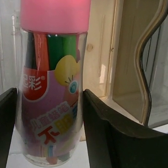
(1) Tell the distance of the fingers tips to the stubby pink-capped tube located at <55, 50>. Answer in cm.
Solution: 5.2 centimetres
